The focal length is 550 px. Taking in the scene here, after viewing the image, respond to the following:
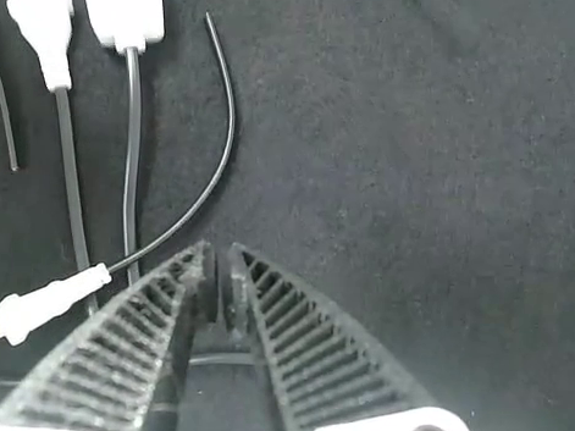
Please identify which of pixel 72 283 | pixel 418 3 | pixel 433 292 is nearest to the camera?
pixel 72 283

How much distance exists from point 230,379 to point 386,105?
125mm

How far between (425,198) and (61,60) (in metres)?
0.156

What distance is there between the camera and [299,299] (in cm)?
11.4

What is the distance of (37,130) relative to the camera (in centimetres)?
21.5

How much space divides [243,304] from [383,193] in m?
0.117

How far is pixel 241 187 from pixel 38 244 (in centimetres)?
8.0

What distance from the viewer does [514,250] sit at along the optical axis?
0.225 metres

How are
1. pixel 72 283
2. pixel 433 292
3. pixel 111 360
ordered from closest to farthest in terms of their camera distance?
pixel 111 360 < pixel 72 283 < pixel 433 292

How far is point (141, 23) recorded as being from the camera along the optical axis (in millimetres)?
211

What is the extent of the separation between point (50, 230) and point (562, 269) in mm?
199

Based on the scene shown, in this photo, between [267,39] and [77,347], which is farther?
[267,39]

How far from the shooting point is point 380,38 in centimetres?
23.6

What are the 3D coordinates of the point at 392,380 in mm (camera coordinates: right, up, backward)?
(16, -26, -90)

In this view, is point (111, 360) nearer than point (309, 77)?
Yes

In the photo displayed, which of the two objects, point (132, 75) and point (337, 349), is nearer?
point (337, 349)

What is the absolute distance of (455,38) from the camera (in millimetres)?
239

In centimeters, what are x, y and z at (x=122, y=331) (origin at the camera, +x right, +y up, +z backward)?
(-3.0, -2.1, -10.0)

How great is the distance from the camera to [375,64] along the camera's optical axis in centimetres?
23.3

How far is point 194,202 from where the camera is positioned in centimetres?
21.5

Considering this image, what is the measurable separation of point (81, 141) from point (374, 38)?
12.9 cm

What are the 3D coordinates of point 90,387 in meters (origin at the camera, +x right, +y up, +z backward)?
(-0.031, -0.027, -0.088)

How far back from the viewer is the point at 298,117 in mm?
226
